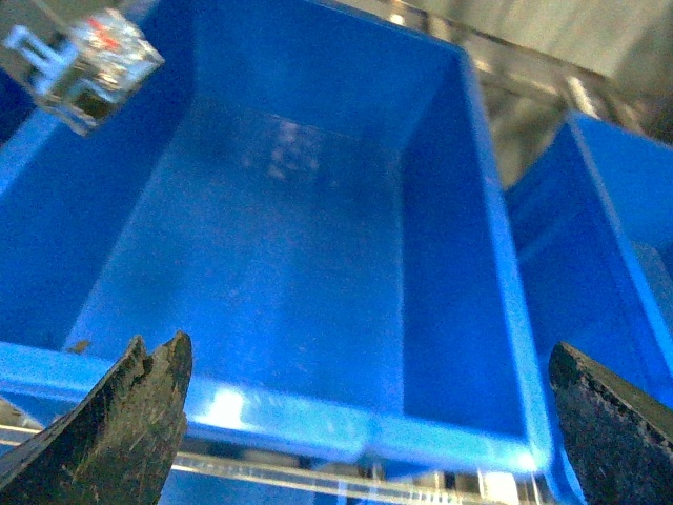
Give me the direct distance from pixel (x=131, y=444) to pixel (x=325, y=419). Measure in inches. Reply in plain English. The vector from pixel (x=131, y=444) to pixel (x=325, y=419) has a length of 6 inches.
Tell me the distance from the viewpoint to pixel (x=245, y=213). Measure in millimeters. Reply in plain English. The distance from the camera to pixel (x=245, y=213) is 502 millimeters.
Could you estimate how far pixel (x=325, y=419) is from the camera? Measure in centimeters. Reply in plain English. Pixel (x=325, y=419) lies at roughly 22 centimeters from the camera.
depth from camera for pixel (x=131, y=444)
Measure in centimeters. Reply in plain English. The range from the camera to pixel (x=131, y=444) is 7 centimeters.
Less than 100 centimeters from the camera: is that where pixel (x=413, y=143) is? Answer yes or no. yes
